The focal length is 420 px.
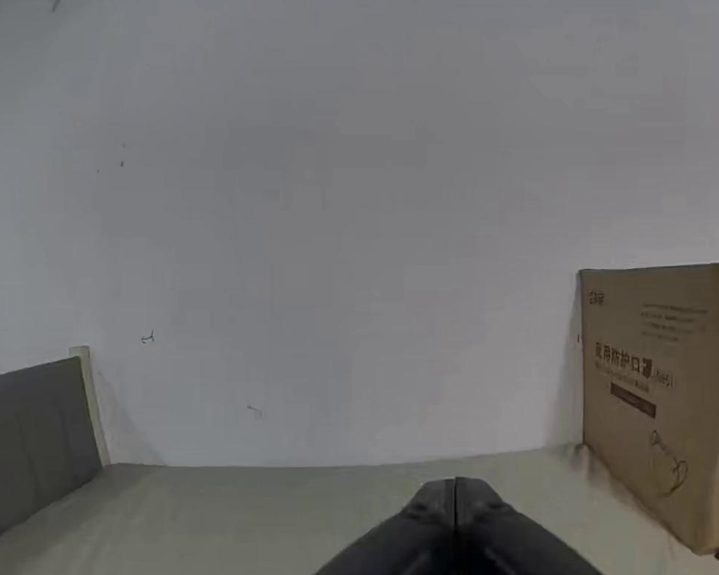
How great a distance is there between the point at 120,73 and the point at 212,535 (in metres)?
1.417

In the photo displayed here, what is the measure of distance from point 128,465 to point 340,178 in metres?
1.104

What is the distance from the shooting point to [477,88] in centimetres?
105.9

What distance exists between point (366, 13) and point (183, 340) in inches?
42.93

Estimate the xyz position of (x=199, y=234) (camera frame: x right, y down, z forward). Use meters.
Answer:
(-0.463, -0.152, 1.161)

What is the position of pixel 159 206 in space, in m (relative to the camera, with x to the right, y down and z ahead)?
(-0.608, -0.242, 1.179)

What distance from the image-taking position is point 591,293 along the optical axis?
955mm

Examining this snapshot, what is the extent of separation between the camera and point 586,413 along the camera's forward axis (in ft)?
3.268

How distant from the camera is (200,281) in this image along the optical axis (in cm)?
116.0

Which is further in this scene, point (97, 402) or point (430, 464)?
point (97, 402)

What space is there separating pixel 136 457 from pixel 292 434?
570mm

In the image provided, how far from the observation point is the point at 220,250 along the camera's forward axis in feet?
3.781

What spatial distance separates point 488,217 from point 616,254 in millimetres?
385

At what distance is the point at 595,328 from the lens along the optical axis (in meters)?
0.937

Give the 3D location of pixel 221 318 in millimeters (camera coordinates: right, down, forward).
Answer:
(-391, 81, 1152)

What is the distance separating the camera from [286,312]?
44.39 inches

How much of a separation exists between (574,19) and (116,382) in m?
1.819

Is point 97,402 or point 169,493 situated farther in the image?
point 97,402

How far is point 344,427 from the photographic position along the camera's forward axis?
1.107 metres

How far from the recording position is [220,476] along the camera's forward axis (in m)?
1.068
